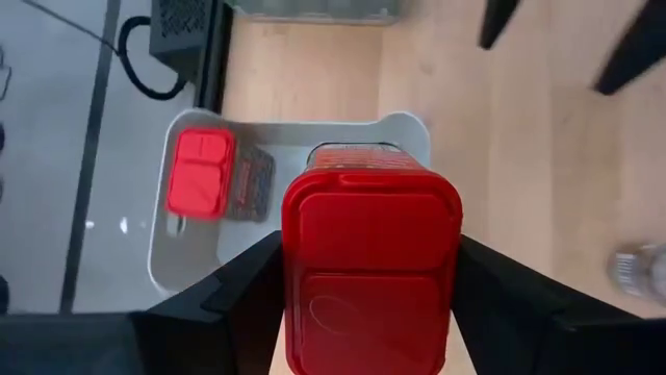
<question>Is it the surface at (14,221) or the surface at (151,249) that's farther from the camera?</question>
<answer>The surface at (14,221).</answer>
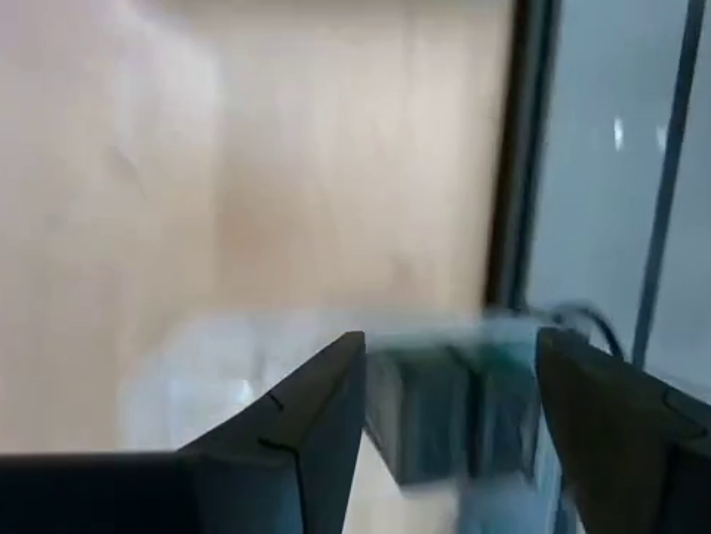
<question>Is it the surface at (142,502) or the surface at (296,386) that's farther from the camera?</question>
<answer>The surface at (296,386).</answer>
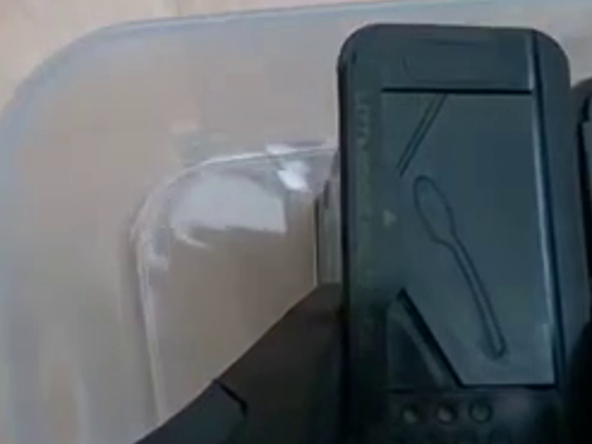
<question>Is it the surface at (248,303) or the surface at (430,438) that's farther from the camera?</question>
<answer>The surface at (248,303).</answer>
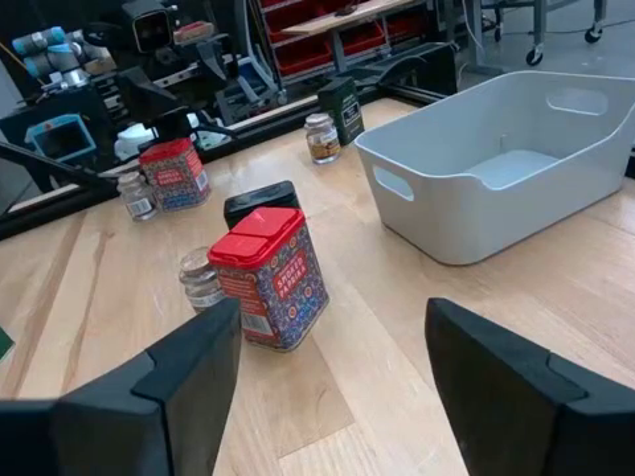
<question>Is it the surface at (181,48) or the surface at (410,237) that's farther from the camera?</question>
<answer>The surface at (181,48).</answer>
